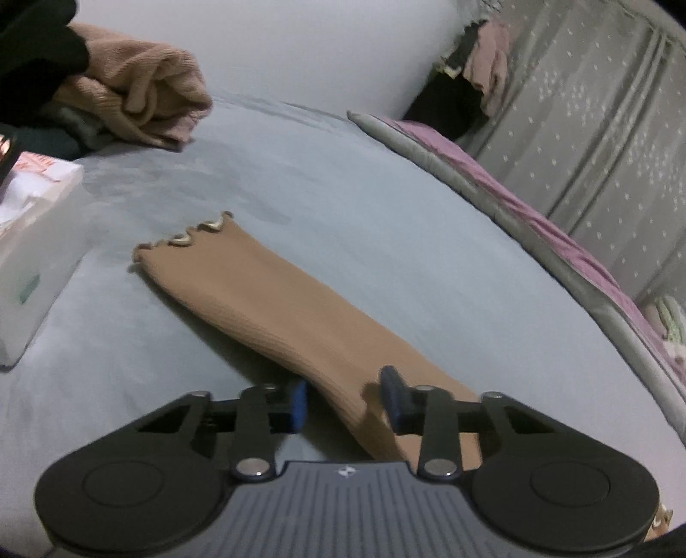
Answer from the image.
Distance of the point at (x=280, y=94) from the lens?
55.3 inches
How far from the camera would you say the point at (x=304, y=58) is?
51.6 inches
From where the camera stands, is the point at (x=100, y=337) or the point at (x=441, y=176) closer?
The point at (x=100, y=337)
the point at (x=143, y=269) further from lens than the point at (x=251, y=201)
Nope
